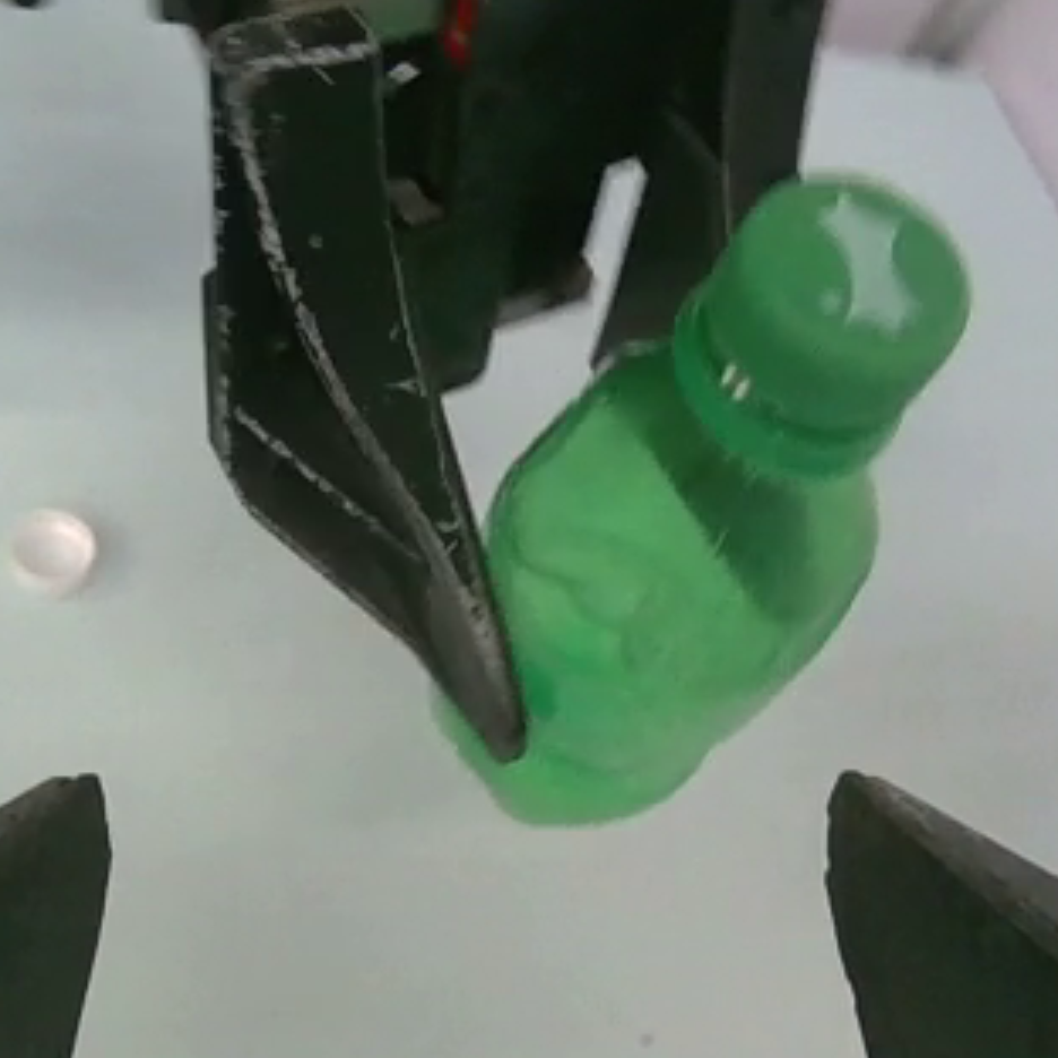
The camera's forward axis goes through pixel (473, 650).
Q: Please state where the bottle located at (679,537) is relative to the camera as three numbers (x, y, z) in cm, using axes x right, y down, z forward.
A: (2.9, -1.6, 18.8)
